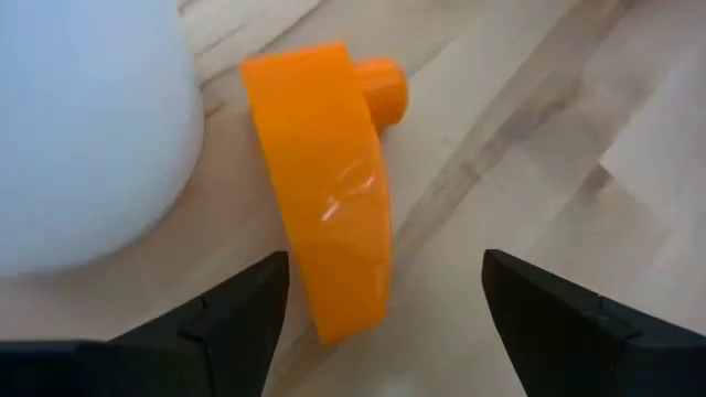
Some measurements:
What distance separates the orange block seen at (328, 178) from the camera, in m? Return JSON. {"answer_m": 0.109}
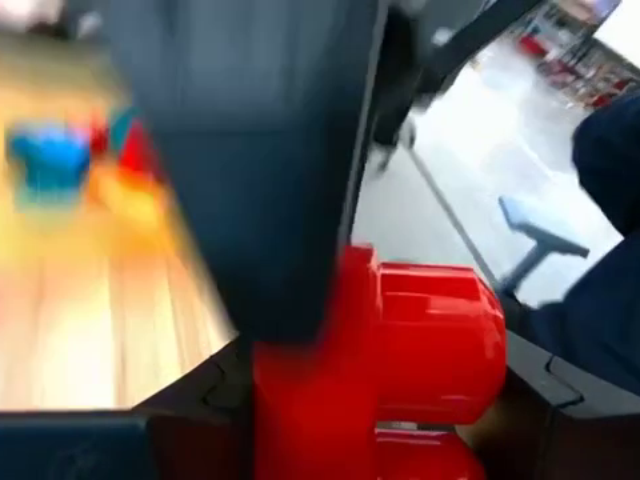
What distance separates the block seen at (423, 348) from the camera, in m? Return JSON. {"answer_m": 0.066}
